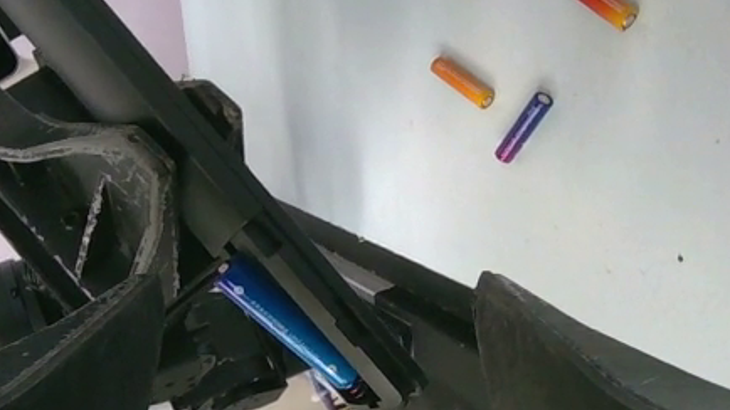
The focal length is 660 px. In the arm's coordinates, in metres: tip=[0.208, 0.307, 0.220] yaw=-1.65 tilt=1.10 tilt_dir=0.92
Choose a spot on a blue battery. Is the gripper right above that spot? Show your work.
Blue battery: at (243, 279)
Going straight down, the gripper lands at: (318, 286)
Error right in the image ≈ -0.018 m
Error up in the image ≈ -0.003 m
Image right, in the arm's axes = (cos(yaw), sin(yaw)) = (cos(-1.65), sin(-1.65)) = (-0.079, -0.997)
Image up, in the arm's axes = (-sin(yaw), cos(yaw)) = (0.997, -0.079)
Move = error right × image right + error up × image up = -0.018 × (-0.079, -0.997) + (-0.003) × (0.997, -0.079) = (-0.002, 0.018) m
New position = tip + move = (0.208, 0.307) + (-0.002, 0.018) = (0.206, 0.325) m
Distance to move = √((-0.002)² + 0.018²) = 0.018 m
Lined up (within 0.02 m)? 0.018 < 0.02, so yes
